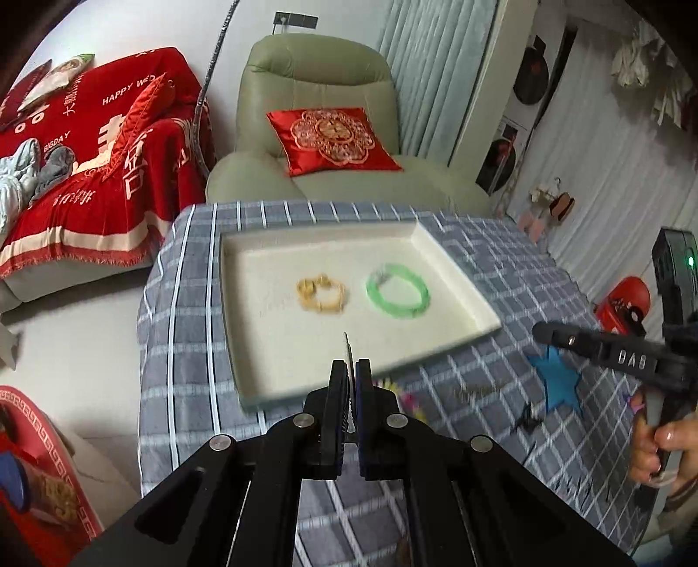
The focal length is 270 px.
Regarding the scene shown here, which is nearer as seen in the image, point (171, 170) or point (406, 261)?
point (406, 261)

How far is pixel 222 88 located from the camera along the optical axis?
38.30 inches

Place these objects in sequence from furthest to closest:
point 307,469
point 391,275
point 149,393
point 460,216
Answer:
point 460,216 → point 391,275 → point 149,393 → point 307,469

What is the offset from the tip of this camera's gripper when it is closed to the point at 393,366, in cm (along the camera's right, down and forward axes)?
(3.4, 2.0, 8.3)

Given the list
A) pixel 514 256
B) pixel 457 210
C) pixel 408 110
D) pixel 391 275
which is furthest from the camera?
pixel 408 110

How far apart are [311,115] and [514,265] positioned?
2.790 feet

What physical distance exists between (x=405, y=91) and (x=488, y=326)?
1.365 m

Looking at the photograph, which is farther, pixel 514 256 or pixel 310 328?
pixel 514 256

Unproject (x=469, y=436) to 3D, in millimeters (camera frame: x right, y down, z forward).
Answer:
(109, 129, 211)

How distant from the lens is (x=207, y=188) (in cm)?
56.3

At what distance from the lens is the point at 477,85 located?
85.7 cm

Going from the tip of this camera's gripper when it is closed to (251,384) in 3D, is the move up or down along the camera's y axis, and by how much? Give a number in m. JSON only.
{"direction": "down", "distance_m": 0.037}

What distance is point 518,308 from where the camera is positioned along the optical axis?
35.9 centimetres

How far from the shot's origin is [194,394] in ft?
0.618

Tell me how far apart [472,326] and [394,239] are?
176 mm

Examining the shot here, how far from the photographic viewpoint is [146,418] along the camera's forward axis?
0.157 metres

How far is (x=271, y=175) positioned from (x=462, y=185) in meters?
0.687

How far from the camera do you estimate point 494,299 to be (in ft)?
1.176

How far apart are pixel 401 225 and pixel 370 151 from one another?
62.8 cm

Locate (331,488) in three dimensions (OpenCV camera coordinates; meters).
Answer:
(-0.015, 0.142, 0.164)

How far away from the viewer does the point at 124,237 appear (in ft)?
1.875

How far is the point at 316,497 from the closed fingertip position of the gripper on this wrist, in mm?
118

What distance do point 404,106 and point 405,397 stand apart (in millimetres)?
1429

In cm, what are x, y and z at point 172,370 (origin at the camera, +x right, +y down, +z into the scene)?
(-15.8, 6.3, 19.3)

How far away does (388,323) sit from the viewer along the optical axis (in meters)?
0.283

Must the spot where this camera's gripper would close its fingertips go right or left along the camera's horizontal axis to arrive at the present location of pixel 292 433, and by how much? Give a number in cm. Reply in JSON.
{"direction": "left", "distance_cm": 1.8}

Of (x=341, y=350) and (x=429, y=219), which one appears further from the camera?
(x=429, y=219)
